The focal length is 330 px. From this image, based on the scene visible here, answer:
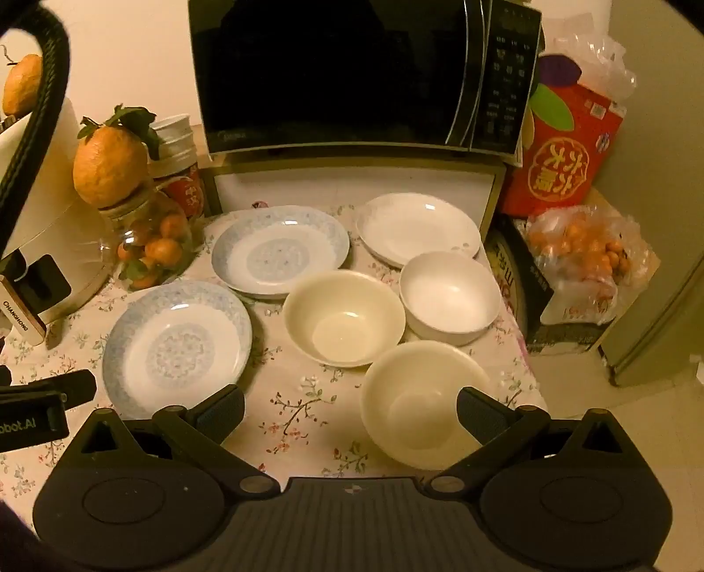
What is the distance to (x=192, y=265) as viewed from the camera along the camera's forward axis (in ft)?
1.37

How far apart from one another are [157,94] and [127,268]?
295 millimetres

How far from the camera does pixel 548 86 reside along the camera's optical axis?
1.121ft

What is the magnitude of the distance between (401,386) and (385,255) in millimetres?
177

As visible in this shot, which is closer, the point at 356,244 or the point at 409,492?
the point at 409,492

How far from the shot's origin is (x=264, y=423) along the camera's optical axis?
0.28 m

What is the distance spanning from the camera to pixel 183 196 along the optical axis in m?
0.43

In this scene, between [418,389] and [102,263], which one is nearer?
[418,389]

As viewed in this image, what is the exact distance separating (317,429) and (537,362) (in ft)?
2.07

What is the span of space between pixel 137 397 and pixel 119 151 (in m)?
0.28

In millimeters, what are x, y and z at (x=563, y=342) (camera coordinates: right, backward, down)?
(509, -670, 83)

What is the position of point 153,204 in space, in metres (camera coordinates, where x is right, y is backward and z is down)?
(-0.265, -0.355, -0.137)

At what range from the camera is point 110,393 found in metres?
0.26

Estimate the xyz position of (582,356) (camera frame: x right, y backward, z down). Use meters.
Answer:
(0.606, -0.704, 0.127)

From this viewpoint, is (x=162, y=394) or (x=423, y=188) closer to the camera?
(x=162, y=394)

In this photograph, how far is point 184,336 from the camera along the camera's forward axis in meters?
0.34

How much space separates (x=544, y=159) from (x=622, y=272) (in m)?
0.30

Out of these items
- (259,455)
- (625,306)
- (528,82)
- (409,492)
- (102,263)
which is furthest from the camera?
(625,306)

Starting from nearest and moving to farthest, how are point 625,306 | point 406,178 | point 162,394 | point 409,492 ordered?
point 409,492, point 162,394, point 406,178, point 625,306

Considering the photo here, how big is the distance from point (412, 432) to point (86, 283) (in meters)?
0.48

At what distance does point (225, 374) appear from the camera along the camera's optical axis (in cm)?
31.5

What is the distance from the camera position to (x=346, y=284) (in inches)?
13.98

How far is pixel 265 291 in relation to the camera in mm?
389
